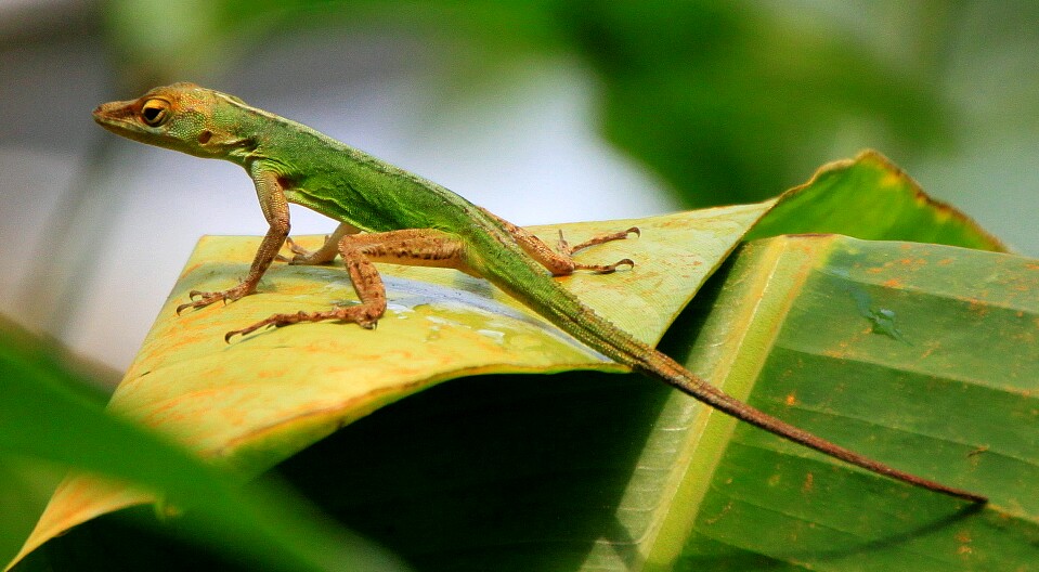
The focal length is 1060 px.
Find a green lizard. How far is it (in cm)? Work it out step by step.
Position in the image: (405, 233)
Endpoints: (106, 103), (984, 499)
Apparent span = √((984 − 106)² + (499 − 103)²) = 963 px
Physical span ≈ 14.5 cm
Depth = focal length × physical span ÷ apparent span = 1060 × 14.5 ÷ 963 = 16.0 cm
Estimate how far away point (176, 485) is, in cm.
5.7
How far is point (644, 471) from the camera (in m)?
0.12
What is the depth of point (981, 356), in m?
0.12
